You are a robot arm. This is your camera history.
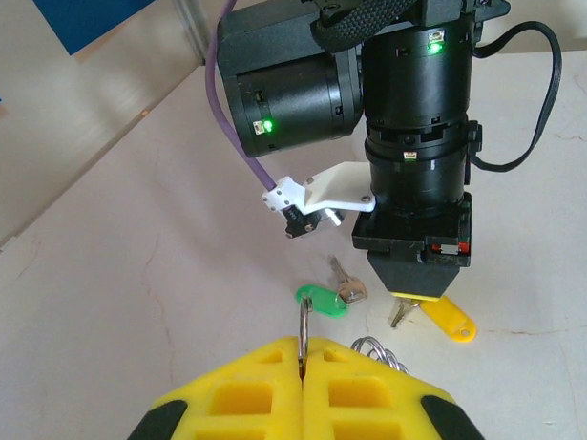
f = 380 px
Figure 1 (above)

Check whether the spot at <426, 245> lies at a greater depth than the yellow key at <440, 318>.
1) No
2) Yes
1)

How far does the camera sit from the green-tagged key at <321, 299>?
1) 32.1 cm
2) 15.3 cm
1)

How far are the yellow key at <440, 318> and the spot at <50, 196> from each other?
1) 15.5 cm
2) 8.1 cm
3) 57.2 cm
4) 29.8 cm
3)

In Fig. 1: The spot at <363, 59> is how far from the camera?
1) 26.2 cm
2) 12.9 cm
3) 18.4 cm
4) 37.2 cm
3)

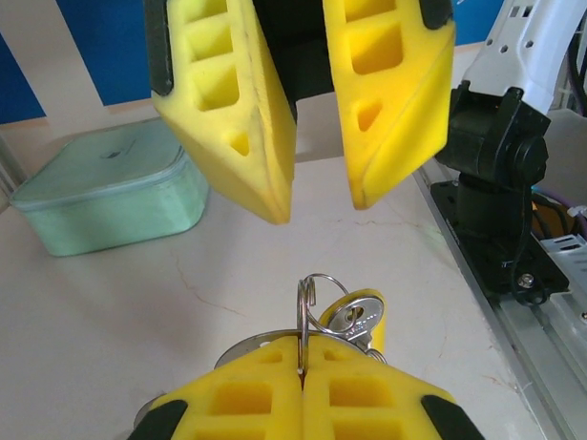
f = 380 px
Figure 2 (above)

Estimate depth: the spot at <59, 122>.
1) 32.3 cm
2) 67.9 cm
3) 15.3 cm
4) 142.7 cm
2)

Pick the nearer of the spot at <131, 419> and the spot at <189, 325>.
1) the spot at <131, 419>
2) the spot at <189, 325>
1)

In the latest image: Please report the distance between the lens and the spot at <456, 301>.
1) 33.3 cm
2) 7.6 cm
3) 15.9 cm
1)

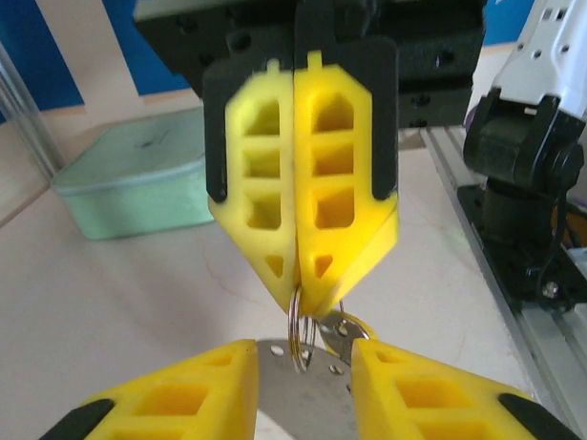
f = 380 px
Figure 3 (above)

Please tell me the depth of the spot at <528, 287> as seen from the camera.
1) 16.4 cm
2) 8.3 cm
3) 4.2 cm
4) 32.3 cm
4)

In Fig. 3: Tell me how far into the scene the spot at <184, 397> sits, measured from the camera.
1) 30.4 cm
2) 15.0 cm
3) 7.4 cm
3)

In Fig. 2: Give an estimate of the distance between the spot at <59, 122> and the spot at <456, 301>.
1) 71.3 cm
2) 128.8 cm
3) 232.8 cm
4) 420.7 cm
1)

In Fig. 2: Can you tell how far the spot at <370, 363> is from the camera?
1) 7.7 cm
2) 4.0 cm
1)

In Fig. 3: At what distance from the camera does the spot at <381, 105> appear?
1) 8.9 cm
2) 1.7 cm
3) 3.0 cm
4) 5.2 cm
1)

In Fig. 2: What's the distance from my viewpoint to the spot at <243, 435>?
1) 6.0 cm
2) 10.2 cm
1)

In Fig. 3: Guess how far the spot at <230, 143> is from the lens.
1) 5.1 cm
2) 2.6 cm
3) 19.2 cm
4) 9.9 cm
4)

